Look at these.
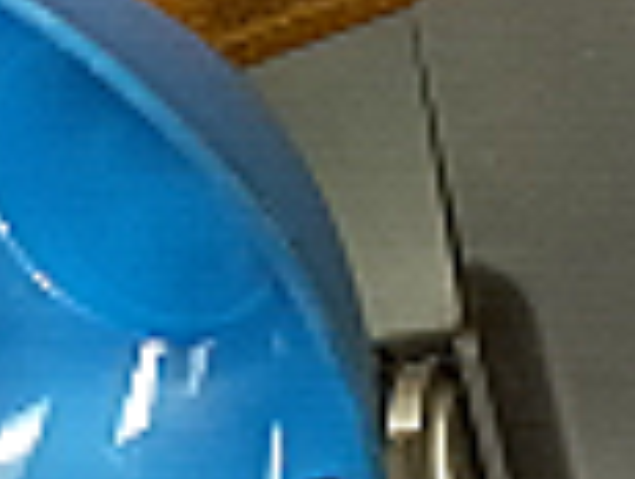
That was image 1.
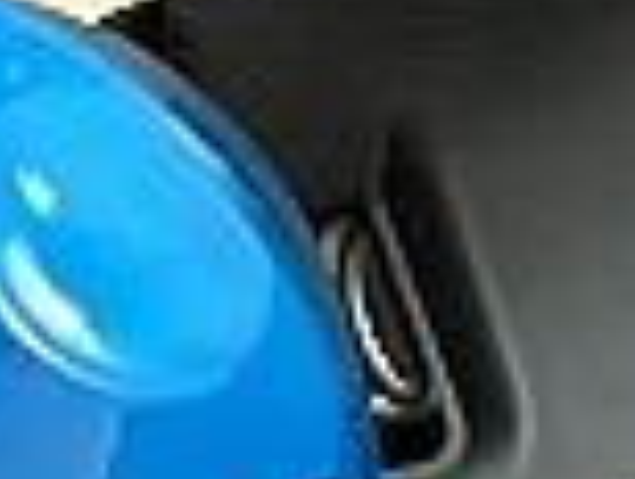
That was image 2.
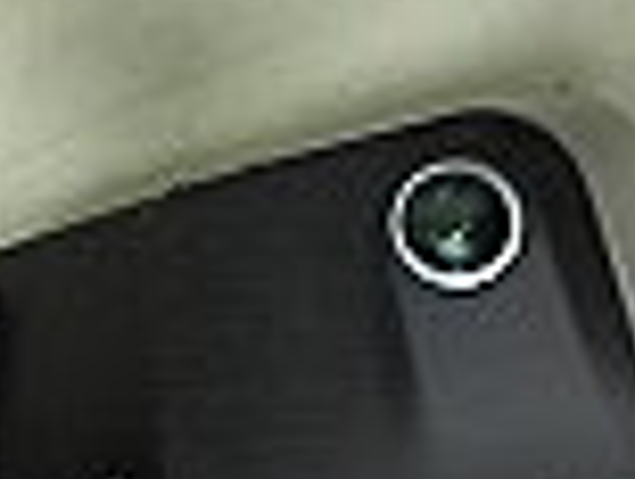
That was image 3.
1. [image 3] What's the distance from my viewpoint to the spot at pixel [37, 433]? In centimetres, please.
46.9
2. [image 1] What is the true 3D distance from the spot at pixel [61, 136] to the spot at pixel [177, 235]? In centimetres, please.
3.7
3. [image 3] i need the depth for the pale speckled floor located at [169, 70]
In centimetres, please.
72.6
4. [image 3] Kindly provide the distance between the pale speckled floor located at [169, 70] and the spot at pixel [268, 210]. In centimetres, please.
41.3
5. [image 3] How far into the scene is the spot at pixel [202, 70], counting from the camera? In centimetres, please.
71.1
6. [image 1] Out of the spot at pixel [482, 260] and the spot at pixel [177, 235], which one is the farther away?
spot at pixel [482, 260]
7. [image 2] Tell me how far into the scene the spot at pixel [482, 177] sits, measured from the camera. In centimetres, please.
47.2
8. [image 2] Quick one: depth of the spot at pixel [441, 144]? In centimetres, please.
48.1
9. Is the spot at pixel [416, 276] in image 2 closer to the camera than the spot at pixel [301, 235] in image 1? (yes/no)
No
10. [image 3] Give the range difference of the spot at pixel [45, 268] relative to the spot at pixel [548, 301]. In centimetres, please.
19.3
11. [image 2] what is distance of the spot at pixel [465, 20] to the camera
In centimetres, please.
46.8
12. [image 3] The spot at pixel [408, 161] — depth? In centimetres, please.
33.3
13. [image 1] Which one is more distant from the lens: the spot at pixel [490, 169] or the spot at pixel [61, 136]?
spot at pixel [490, 169]
